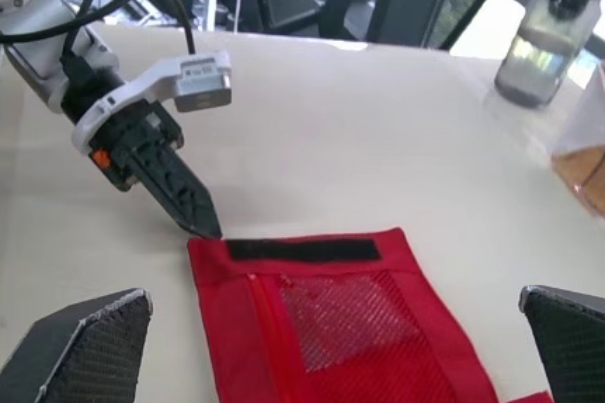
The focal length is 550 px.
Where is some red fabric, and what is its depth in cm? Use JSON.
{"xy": [330, 353], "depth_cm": 35.5}
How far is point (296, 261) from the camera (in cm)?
41.5
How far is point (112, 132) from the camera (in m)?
0.383
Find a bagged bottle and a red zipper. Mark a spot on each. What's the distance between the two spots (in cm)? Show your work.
Bagged bottle: pixel (562, 16), depth: about 65.6 cm
Red zipper: pixel (278, 346), depth: about 35.2 cm
Difference in the image plane: about 50.1 cm
Depth difference = 65.6 - 35.2 = 30.4 cm
Total distance = sqrt(difference in the image plane^2 + depth difference^2) = sqrt(50.1^2 + 30.4^2) = 58.6 cm
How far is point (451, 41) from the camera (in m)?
0.932
